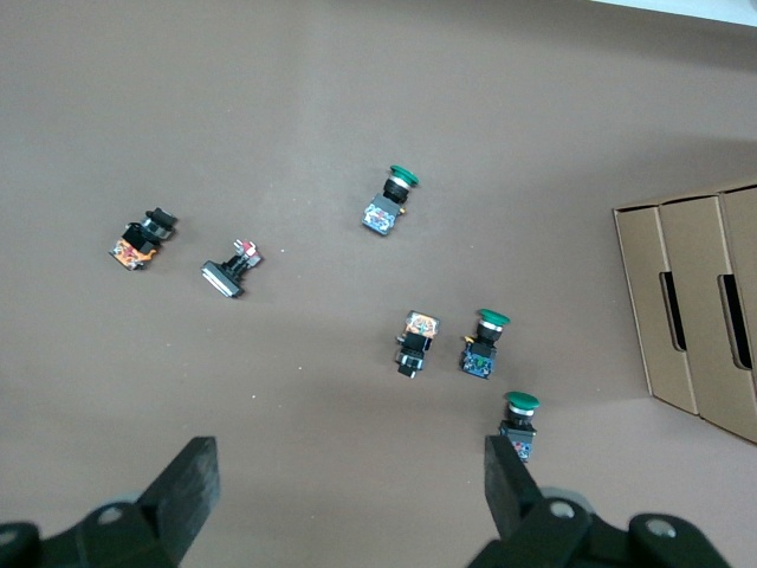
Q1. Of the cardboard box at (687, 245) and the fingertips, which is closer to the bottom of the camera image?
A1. the fingertips

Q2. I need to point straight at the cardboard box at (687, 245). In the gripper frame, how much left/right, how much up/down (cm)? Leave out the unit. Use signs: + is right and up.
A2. 31.4, 6.6

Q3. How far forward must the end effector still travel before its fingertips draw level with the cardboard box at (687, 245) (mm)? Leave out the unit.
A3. 288

